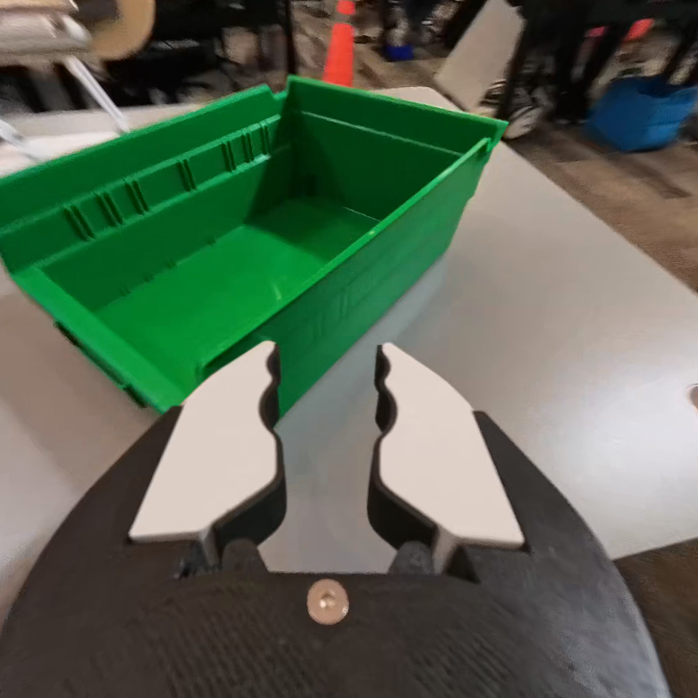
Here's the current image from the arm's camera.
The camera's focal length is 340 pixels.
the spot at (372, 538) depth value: 7 inches.
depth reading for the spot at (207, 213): 12 inches.
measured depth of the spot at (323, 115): 13 inches.
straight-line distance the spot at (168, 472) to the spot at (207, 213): 12 inches.
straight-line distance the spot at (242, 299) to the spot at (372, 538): 8 inches.
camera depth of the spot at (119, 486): 3 inches.
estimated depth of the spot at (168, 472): 3 inches.
